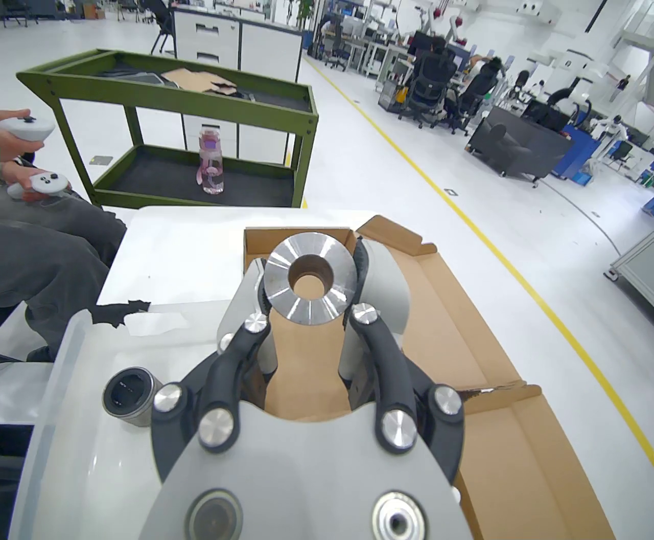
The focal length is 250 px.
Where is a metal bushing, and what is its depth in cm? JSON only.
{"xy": [128, 396], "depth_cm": 26.4}
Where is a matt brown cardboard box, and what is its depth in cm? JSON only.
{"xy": [523, 484], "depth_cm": 28.5}
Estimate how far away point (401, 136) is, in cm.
314.1
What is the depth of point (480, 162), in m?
3.16
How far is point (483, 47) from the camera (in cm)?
505.8
